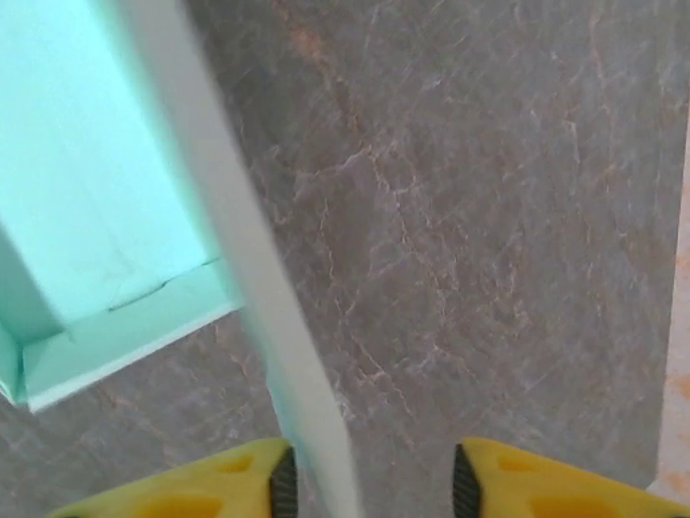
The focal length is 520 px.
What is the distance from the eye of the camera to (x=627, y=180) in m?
0.41

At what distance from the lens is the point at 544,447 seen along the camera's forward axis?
0.46 metres

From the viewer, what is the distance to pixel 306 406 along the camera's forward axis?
12.10 inches

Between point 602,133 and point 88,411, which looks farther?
point 602,133

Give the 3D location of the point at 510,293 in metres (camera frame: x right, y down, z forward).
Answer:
(0.120, 0.025, 0.373)

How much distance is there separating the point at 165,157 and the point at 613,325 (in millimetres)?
409

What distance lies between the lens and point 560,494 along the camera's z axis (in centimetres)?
6.8

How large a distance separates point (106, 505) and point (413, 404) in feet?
1.00

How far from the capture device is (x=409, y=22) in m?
0.27

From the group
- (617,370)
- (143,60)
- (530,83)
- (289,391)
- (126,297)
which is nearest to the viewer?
(143,60)

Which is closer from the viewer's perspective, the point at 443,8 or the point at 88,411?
the point at 88,411

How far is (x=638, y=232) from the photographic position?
43.8 cm

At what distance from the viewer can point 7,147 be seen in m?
0.20

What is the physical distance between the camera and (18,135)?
201mm

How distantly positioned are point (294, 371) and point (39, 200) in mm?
152

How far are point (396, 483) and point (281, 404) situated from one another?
126 mm

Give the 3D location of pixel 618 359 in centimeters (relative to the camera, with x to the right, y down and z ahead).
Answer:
(26.0, 9.6, 48.1)

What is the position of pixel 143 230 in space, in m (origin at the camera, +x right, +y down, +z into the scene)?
(-0.088, -0.012, 0.234)

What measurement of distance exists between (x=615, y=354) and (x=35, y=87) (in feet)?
1.60

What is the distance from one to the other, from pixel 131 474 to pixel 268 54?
0.702ft

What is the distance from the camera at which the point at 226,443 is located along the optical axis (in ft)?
0.94

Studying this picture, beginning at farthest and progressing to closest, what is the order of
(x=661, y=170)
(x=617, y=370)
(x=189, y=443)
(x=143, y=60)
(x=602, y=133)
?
(x=617, y=370) > (x=661, y=170) > (x=602, y=133) > (x=189, y=443) > (x=143, y=60)

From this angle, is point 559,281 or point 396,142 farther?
point 559,281
